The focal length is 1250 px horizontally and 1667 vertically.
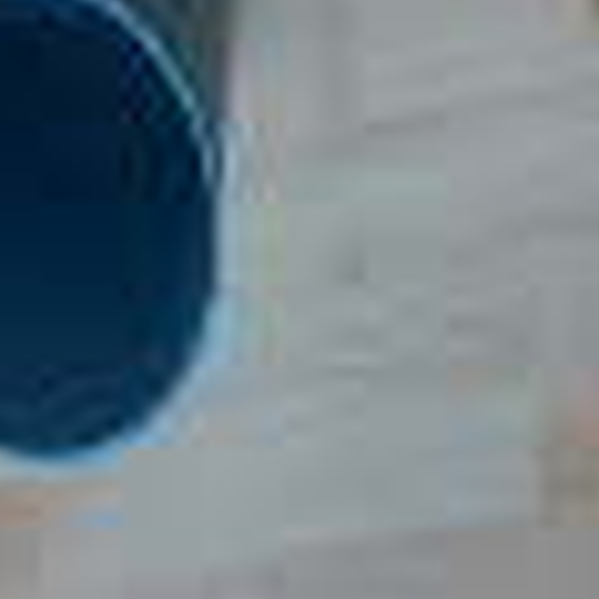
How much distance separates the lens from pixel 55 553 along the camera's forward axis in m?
0.398

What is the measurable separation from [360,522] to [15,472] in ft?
0.356

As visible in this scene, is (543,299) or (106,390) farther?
(543,299)

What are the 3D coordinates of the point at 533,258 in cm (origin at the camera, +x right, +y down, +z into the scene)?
(6.8, -0.9, 36.6)

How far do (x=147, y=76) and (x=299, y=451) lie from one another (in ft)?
0.351

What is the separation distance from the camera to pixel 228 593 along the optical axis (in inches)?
16.04

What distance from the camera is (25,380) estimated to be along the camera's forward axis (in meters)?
0.270

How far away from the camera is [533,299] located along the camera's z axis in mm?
371

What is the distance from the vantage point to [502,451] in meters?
0.391

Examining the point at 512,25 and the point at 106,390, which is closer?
the point at 106,390

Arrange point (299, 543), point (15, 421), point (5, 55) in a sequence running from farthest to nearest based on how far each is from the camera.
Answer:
1. point (299, 543)
2. point (5, 55)
3. point (15, 421)

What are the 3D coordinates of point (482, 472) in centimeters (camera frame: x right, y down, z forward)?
(5.7, 4.1, 39.4)

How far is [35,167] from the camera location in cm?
32.5

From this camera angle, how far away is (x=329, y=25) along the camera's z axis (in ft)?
1.098

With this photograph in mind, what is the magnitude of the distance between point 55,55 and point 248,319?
8.2 centimetres

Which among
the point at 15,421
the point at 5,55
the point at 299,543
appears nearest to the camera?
the point at 15,421

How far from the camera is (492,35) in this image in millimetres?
338

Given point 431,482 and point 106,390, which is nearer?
point 106,390

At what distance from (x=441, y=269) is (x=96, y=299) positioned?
11.5 centimetres

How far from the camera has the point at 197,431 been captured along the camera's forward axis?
0.383 meters

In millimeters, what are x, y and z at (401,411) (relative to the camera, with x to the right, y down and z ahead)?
(31, 26, 384)

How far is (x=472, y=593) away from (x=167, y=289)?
17.3cm

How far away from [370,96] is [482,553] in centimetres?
12.7
